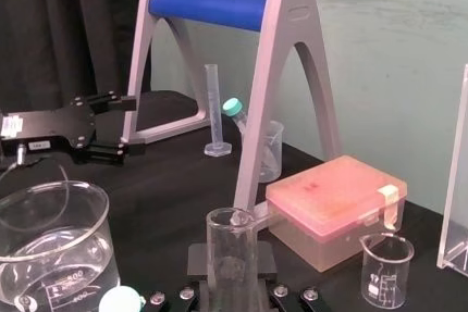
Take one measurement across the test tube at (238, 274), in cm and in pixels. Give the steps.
True span ≈ 1.7 cm
Endpoints: (207, 276), (257, 274)
Span in the image = √((257 - 207)² + (276 - 274)²) = 50 px
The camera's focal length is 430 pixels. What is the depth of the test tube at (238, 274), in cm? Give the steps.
Depth = focal length × true span / span in the image = 430 × 1.7 / 50 = 14.6 cm
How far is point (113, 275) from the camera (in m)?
0.32
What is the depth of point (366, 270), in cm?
35.1
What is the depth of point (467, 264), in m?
0.38
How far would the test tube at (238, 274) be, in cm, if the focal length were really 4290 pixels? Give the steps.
Depth = focal length × true span / span in the image = 4290 × 1.7 / 50 = 145.9 cm
